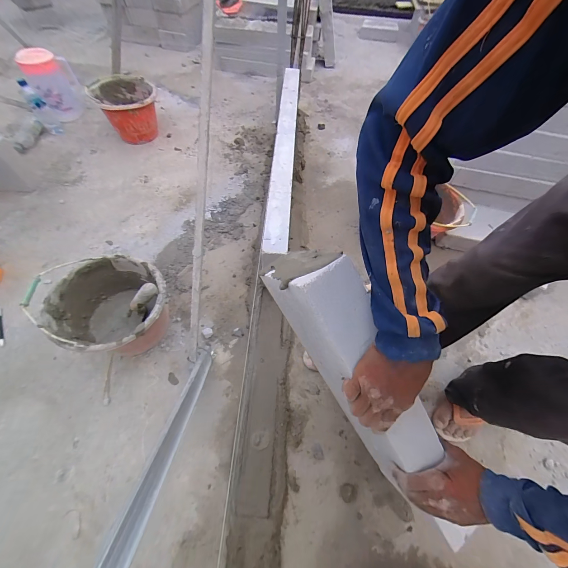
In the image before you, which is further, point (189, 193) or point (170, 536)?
point (189, 193)

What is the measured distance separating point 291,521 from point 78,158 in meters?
1.689

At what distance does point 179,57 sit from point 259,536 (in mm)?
2739

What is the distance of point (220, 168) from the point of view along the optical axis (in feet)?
4.238

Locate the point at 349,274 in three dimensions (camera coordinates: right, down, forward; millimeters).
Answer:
(81, -12, 326)

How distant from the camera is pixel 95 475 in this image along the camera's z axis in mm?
655

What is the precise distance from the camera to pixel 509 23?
16.2 cm

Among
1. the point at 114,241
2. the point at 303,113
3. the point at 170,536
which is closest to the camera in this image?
the point at 170,536

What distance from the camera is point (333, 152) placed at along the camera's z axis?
144.3 centimetres

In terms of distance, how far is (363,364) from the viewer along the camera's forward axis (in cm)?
33.7

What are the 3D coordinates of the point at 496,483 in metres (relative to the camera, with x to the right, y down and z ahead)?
(0.287, 0.269, 0.358)

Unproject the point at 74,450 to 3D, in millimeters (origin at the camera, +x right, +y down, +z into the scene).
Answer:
(-528, 420, 668)

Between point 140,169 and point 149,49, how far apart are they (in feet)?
4.591

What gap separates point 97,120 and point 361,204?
194.7cm

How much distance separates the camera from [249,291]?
0.912 m

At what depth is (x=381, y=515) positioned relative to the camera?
0.634 meters

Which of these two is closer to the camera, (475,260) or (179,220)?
(475,260)

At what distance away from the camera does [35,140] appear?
4.451ft

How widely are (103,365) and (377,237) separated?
86.4 centimetres

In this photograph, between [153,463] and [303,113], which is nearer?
[153,463]

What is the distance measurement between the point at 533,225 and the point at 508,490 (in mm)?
356

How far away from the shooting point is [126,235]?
1054 millimetres

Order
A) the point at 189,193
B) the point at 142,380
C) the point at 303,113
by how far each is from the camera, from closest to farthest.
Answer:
the point at 142,380, the point at 189,193, the point at 303,113
